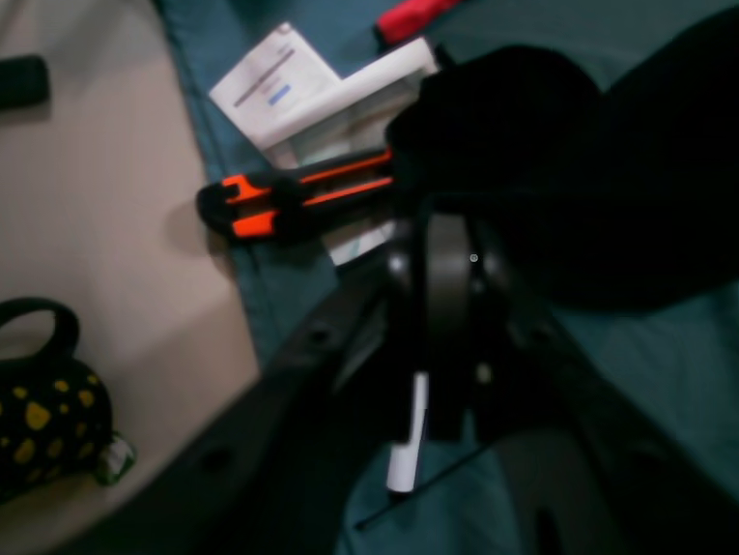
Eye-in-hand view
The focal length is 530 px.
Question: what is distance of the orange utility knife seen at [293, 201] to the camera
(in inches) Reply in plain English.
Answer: The camera sees the orange utility knife seen at [293, 201] at a depth of 12.8 in.

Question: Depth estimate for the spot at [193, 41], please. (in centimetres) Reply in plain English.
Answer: Relative to the camera, the spot at [193, 41] sits at a depth of 36.0 cm.

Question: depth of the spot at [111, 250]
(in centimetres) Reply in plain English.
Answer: Relative to the camera, the spot at [111, 250] sits at a depth of 36.3 cm.

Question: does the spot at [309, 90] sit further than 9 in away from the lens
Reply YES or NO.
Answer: YES

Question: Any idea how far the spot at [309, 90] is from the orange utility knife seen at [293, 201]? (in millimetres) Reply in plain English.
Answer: A straight line from the spot at [309, 90] to the orange utility knife seen at [293, 201] would be 75 mm long.

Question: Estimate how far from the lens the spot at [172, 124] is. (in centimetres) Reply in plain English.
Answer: The spot at [172, 124] lies at roughly 36.0 cm from the camera.

